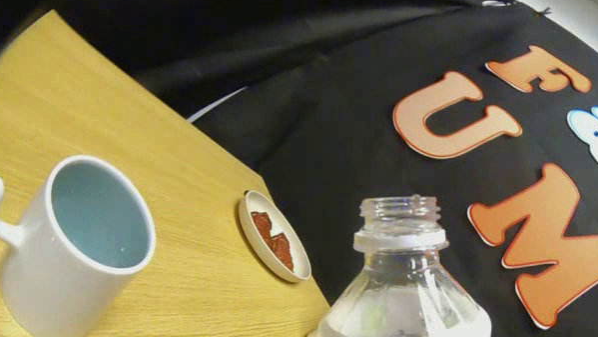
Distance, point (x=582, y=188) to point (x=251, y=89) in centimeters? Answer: 103.7 cm.
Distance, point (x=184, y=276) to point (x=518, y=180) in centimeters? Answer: 70.6 cm.
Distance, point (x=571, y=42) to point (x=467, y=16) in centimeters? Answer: 42.8 cm.
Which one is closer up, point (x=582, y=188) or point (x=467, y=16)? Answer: Point (x=582, y=188).
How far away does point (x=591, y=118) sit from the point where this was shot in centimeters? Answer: 67.6 cm.
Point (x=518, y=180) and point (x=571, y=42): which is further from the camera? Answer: Point (x=571, y=42).
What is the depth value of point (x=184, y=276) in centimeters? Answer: 33.0 cm.
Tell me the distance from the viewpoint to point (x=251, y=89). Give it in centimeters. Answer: 109.1 cm.
